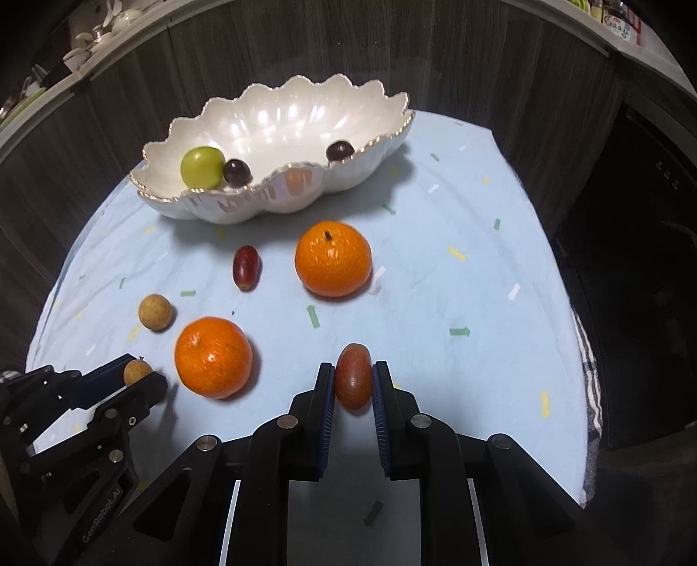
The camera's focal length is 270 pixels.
additional distance point [188, 181] beyond point [543, 298] (centimeters) = 5.2
nearer item, the oblong reddish fruit @ [353, 375] vs point [528, 257] = oblong reddish fruit @ [353, 375]
depth of point [151, 441] (centimeters) = 11.6
distance camera to point [211, 402] (centimeters) = 13.3
